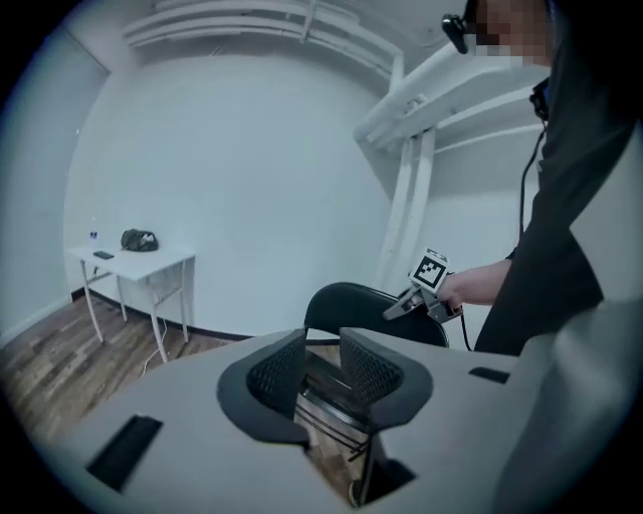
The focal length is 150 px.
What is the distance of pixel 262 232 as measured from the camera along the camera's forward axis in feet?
3.740

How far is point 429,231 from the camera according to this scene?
3.262 ft

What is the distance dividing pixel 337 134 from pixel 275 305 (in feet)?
5.381

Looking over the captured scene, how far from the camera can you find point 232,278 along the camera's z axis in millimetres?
1133

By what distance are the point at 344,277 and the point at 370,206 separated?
727mm

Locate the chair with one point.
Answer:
(367, 307)

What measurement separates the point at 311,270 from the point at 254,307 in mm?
608

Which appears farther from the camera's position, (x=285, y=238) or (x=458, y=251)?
(x=285, y=238)

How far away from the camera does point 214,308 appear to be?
1119 mm

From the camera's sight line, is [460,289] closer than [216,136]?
Yes

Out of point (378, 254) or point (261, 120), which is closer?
point (261, 120)

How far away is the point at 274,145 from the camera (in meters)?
1.015

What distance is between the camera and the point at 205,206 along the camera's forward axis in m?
0.963

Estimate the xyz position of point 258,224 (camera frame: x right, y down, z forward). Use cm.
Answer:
(-49.0, -25.3, 111.8)

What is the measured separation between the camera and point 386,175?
4.425 ft

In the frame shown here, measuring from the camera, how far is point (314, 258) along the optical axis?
130.8 cm

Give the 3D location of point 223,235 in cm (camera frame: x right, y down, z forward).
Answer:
(-76.1, -16.6, 105.2)

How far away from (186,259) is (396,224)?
1555 millimetres
